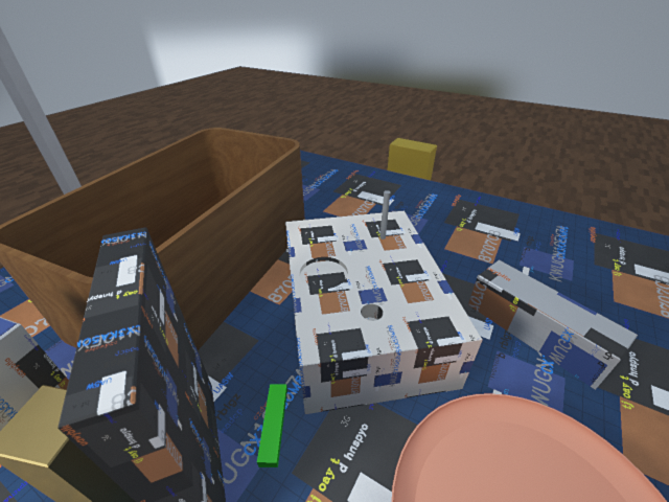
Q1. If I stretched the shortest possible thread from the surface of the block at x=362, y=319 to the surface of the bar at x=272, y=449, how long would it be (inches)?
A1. 0.5

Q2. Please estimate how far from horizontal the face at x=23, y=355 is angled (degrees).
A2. 90

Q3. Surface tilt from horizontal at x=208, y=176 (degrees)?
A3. 90

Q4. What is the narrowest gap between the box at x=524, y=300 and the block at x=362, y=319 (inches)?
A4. 2.0

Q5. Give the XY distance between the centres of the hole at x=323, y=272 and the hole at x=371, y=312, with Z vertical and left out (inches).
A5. 2.6

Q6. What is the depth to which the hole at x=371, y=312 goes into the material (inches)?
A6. 0.7

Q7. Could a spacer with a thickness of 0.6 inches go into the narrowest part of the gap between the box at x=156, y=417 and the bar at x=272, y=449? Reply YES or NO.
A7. YES

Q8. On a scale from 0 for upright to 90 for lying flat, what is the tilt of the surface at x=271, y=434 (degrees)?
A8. 90

